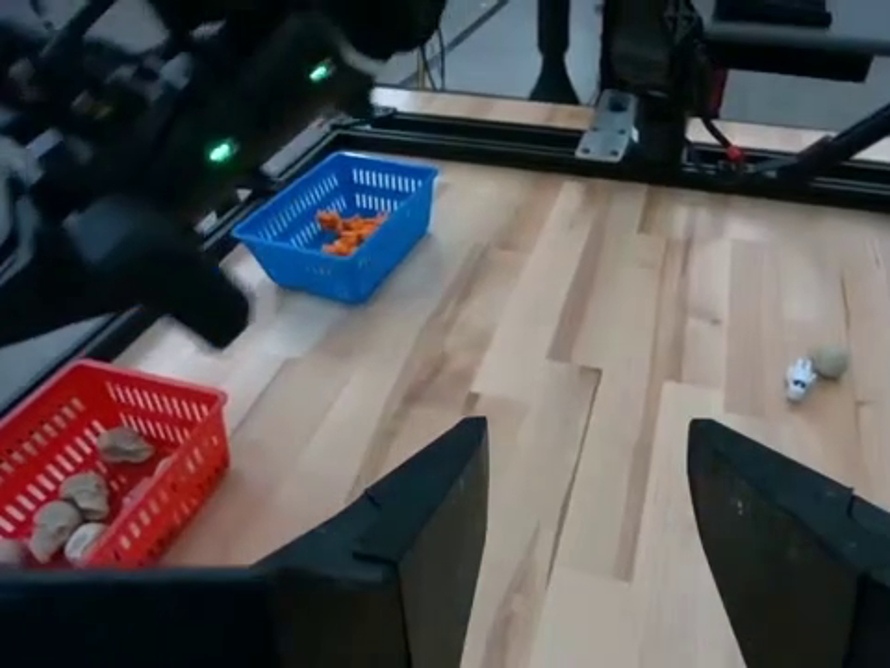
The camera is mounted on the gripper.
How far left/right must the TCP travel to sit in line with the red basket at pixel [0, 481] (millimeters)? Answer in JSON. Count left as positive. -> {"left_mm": 310}
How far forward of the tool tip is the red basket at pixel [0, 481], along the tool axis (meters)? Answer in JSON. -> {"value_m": 0.188}
